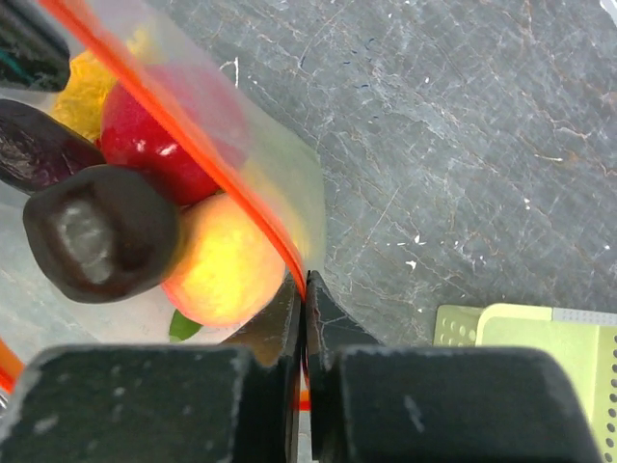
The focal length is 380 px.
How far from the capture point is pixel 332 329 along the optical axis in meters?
0.09

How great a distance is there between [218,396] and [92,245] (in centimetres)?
13.6

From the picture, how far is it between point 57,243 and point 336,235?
0.806ft

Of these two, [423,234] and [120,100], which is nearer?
[120,100]

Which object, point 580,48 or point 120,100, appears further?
point 580,48

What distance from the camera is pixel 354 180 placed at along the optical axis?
0.36 metres

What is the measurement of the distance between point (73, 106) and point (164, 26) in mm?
138

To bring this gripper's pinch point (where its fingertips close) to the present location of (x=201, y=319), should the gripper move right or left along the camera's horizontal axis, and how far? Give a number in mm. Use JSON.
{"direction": "left", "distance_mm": 54}

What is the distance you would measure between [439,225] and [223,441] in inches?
14.54

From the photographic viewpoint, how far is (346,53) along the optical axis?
0.36 m

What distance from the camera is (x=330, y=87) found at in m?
0.36

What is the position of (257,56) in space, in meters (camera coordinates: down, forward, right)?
(-0.162, 0.345, -0.046)

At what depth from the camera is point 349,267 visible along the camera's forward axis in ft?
1.17

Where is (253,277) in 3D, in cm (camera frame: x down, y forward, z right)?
(2.2, 19.0, -2.8)

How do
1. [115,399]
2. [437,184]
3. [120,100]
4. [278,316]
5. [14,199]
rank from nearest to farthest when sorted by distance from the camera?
[115,399] → [278,316] → [120,100] → [14,199] → [437,184]

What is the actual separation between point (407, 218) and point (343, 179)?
7.3cm

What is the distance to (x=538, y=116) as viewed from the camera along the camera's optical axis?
392mm

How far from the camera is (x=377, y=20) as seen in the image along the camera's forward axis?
36.4 centimetres

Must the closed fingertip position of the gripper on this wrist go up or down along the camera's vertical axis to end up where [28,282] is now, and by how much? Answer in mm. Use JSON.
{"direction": "down", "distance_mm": 24}

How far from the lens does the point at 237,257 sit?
18.7 cm

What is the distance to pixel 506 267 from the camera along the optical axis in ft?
1.26

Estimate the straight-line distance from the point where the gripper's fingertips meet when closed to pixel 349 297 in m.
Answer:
0.21

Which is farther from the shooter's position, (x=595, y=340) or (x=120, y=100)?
(x=595, y=340)

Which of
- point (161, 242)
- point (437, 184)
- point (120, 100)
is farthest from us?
point (437, 184)

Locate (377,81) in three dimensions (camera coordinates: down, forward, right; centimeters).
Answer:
(-14.7, 36.4, 6.7)

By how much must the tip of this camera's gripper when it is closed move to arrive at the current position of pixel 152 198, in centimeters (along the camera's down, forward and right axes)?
(-3.2, 1.6, -6.7)
